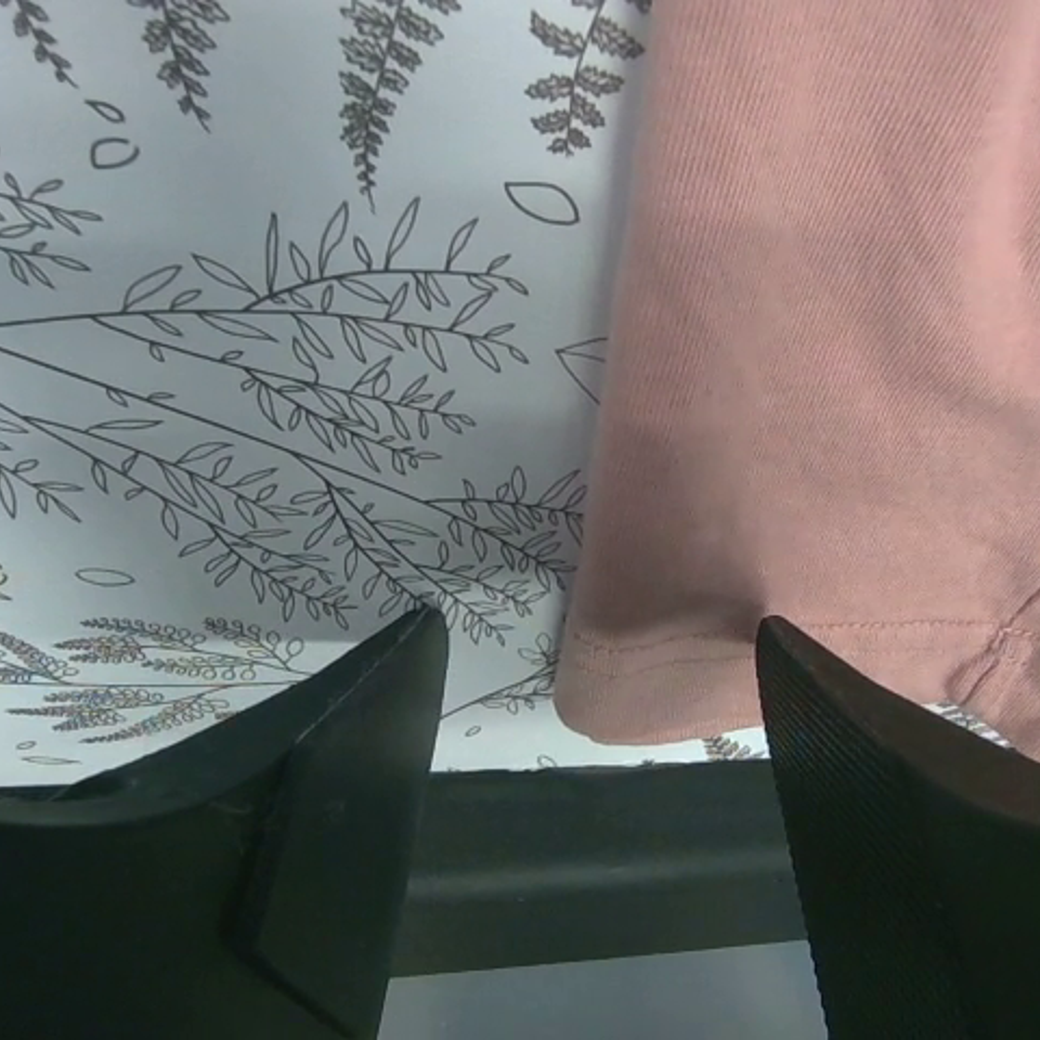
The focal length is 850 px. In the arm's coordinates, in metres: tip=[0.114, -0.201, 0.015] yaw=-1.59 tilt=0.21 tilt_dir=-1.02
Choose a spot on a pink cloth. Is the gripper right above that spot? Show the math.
Pink cloth: pixel (956, 395)
Where the gripper would land: (592, 630)
Offset right in the image ≈ 0.056 m
Offset up in the image ≈ 0.042 m
Image right, in the arm's axes = (cos(yaw), sin(yaw)) = (cos(-1.59), sin(-1.59)) = (-0.019, -1.000)
Image up, in the arm's axes = (-sin(yaw), cos(yaw)) = (1.000, -0.019)
Move = offset right × image right + offset up × image up = 0.056 × (-0.019, -1.000) + 0.042 × (1.000, -0.019) = (0.041, -0.057) m
New position = tip + move = (0.114, -0.201) + (0.041, -0.057) = (0.155, -0.258) m
Distance to move = √(0.041² + (-0.057)²) = 0.070 m
Lined up (within 0.02 m)? 0.070 ≥ 0.02, so no
